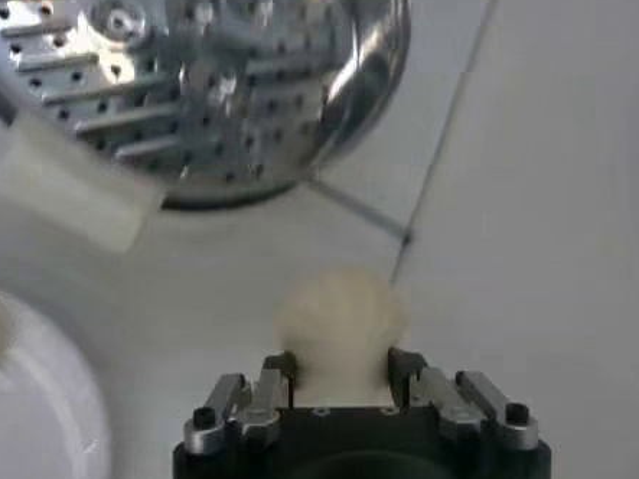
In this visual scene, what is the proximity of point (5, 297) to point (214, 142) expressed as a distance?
221 millimetres

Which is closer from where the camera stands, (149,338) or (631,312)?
(149,338)

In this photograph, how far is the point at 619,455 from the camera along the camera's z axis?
26.70 inches

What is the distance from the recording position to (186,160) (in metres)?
0.34

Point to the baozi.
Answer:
(344,325)

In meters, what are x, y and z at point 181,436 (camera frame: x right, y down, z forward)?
(-0.133, 0.189, 0.449)

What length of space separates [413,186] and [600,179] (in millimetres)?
355

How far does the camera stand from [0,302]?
1.273 feet

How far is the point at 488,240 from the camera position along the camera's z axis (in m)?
0.64

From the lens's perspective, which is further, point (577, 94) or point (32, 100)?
point (577, 94)

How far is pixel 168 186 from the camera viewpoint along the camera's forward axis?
28.6 cm

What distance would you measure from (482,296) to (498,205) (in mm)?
129

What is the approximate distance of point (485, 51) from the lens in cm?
67.3

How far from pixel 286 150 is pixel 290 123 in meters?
0.02

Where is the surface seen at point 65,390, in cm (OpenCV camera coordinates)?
(-22.0, 13.0, 40.5)

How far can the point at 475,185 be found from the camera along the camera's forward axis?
637 millimetres

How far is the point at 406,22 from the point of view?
1.151ft

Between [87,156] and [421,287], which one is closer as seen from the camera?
[87,156]
